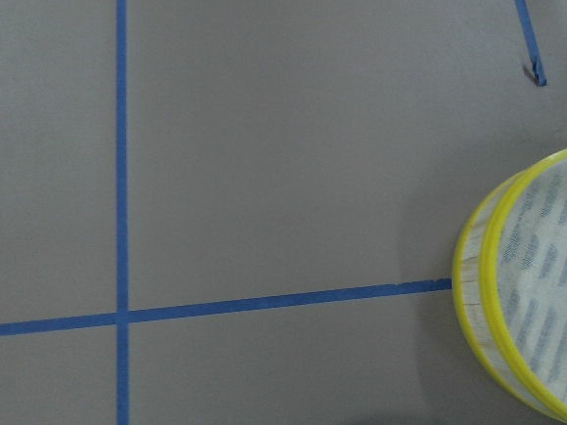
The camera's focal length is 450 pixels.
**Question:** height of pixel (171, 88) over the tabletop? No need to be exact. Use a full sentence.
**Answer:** Pixel (171, 88) is 0 inches above the tabletop.

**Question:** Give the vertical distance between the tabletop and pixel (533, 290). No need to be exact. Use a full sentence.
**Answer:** Relative to the tabletop, the height of pixel (533, 290) is 1 inch.

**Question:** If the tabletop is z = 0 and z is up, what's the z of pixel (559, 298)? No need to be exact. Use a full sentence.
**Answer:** Pixel (559, 298) is 1 inch above the tabletop.

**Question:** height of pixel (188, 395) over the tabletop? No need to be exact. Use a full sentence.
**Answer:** Pixel (188, 395) is 0 inches above the tabletop.

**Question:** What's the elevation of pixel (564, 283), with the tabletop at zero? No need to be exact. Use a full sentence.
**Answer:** Relative to the tabletop, the height of pixel (564, 283) is 1 inch.

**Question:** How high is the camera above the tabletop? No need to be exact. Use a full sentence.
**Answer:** The lens's height over the tabletop is 16 inches.

